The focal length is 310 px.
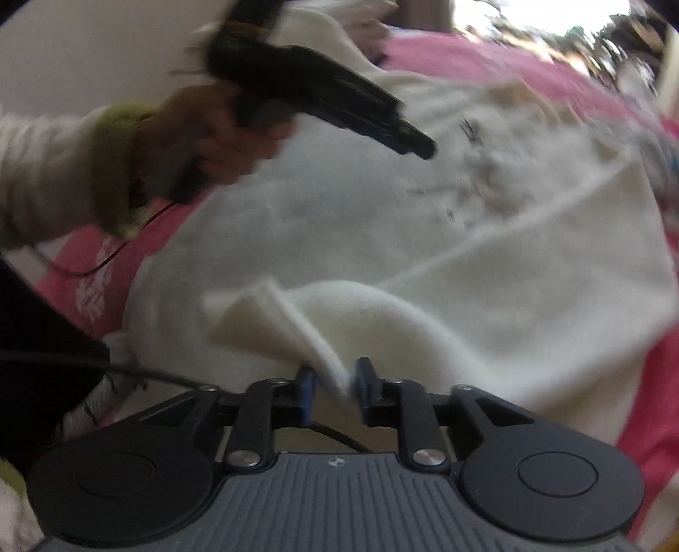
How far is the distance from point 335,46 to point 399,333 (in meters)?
0.47

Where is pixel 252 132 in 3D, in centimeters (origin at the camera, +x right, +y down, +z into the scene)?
(-5.9, -11.0, 19.3)

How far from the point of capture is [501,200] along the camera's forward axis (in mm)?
255

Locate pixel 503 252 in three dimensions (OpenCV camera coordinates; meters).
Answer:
(0.127, -0.030, 0.219)

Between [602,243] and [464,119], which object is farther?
[464,119]

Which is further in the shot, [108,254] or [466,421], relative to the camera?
[108,254]

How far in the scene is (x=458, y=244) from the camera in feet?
0.77

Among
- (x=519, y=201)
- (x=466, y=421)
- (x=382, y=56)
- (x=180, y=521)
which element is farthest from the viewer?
(x=382, y=56)

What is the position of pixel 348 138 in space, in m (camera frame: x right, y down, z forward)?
(0.012, -0.177, 0.337)

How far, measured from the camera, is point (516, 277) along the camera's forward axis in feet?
0.68

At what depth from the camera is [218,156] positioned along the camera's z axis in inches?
7.59

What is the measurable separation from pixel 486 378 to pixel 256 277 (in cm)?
19.4

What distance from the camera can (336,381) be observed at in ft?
0.42

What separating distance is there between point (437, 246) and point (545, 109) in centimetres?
32.3

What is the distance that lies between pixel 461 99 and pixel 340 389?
1.390 ft

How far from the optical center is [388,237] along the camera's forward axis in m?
0.25

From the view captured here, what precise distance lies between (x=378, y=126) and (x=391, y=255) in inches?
3.88

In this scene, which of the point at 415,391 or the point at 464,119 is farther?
the point at 464,119

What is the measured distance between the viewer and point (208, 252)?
0.938ft

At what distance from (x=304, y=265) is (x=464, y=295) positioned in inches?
4.98

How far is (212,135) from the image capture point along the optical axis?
0.18 meters

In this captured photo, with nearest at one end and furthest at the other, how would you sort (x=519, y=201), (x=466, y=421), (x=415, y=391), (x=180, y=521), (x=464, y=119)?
(x=180, y=521)
(x=466, y=421)
(x=415, y=391)
(x=519, y=201)
(x=464, y=119)

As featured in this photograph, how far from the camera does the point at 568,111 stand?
1.034ft
